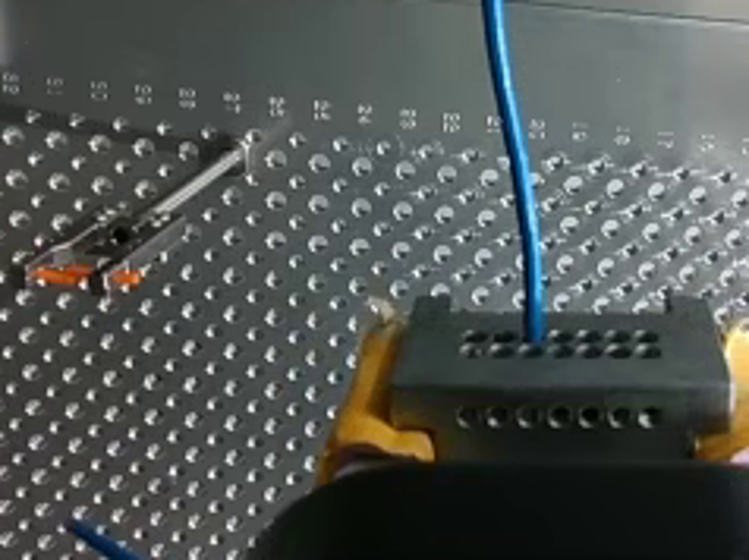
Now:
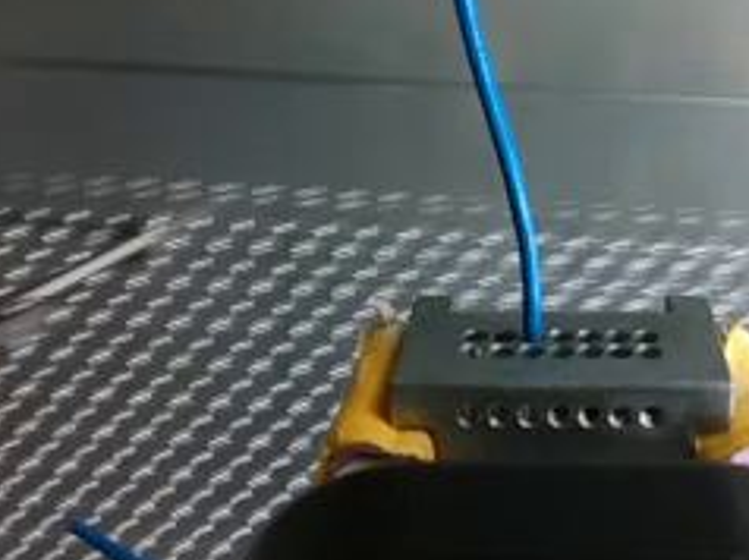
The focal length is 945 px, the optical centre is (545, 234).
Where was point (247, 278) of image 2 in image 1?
[348, 198]
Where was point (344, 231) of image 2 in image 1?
[449, 151]
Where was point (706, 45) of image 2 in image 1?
out of view
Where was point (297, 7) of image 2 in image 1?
out of view
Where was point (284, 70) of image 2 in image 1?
out of view
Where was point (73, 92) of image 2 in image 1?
out of view
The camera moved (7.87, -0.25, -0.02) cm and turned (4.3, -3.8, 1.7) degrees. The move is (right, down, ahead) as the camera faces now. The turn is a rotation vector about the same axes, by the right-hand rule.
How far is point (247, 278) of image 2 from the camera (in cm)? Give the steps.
In image 1: (348, 198)
Lens distortion: small
With the camera's turn undone = (348, 198) rotated by (-4.3, 3.8, -1.7) degrees = (413, 274)
Shift in x = 413 - 247 = 166 px
Pixels from centre = 413 - 545 = -132 px
Depth = (focal length · move right - pixels from centre · move ahead) / shift = (945 · 7.87 - (-132) · (-0.02)) / 166 = (7437.15 - 2.64) / 166 = 7434.51 / 166 = 44.8 cm
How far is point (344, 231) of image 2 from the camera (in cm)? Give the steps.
In image 1: (449, 151)
Lens distortion: small
With the camera's turn undone = (449, 151) rotated by (-4.3, 3.8, -1.7) degrees = (511, 224)
Shift in x = 511 - 344 = 167 px
Pixels from centre = 511 - 545 = -34 px
Depth = (focal length · move right - pixels from centre · move ahead) / shift = (945 · 7.87 - (-34) · (-0.02)) / 167 = (7437.15 - 0.68) / 167 = 7436.47 / 167 = 44.5 cm
